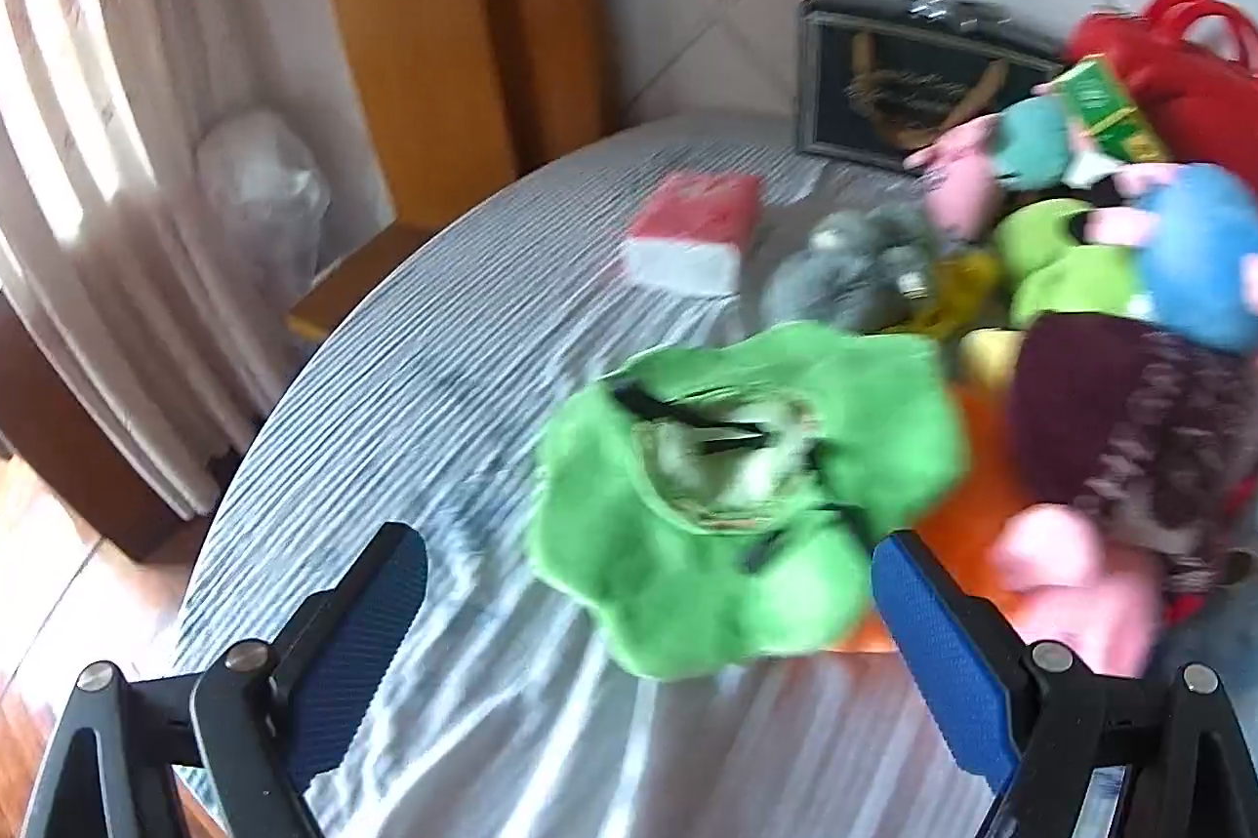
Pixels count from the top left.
Prompt: Where in the image can you see the grey plush? Not visible? Then just say "None".
Response: <852, 263>

Prompt: Does the photo show a red-and-white packet?
Response: Yep

